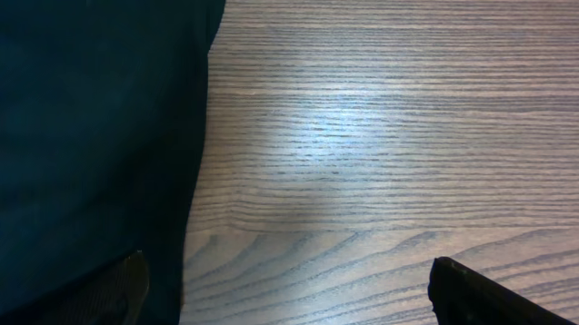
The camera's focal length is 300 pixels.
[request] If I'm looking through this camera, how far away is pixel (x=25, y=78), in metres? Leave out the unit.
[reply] 0.164
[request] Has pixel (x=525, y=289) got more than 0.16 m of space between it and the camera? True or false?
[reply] true
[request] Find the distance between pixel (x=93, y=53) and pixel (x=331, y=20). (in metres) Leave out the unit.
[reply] 0.141
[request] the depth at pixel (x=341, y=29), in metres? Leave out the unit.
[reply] 0.187
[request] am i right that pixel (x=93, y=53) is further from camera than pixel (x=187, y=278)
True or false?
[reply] false
